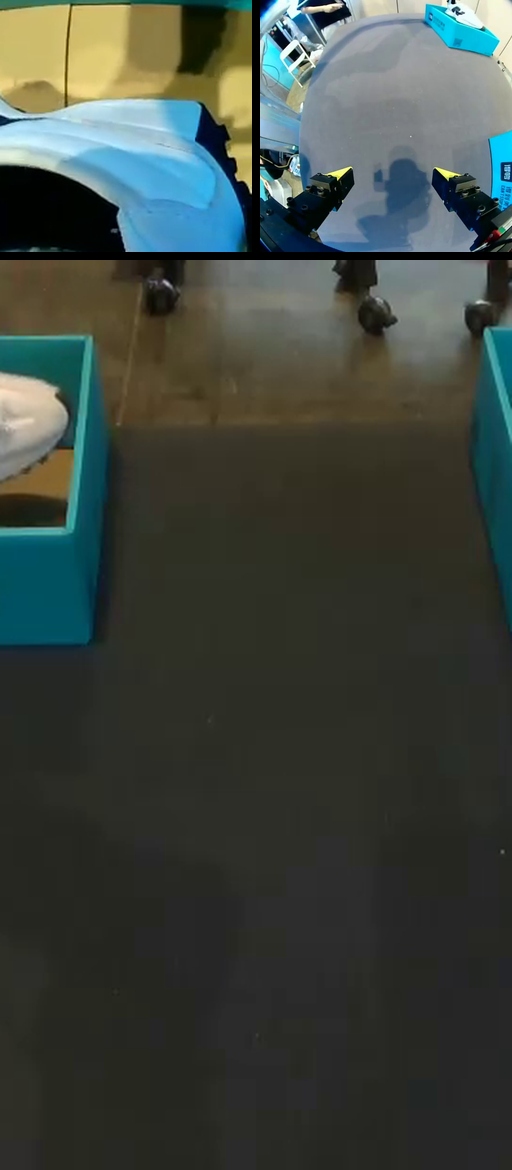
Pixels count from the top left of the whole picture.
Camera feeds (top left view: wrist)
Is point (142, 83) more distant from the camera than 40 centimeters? No
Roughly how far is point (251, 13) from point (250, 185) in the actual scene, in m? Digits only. 0.170
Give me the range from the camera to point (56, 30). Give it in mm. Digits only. 273
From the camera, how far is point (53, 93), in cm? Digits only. 28.5
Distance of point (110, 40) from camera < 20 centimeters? No
